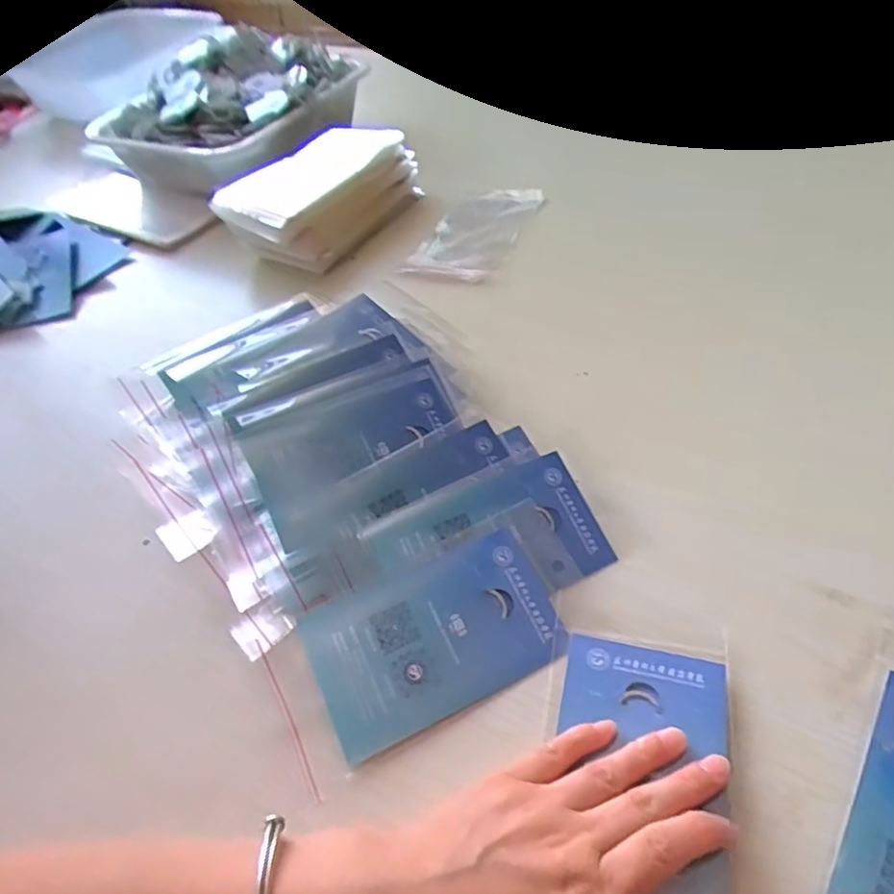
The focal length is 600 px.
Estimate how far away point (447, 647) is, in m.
0.336
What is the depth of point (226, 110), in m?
0.744
